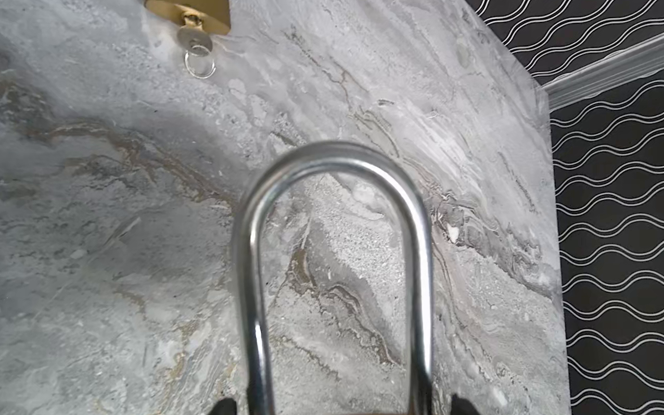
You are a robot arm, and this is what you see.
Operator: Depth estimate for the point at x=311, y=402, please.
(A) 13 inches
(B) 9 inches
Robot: B
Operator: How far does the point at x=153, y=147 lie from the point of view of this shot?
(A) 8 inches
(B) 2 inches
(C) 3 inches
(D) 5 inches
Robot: A
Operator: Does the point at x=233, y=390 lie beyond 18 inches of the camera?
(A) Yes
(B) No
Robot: B
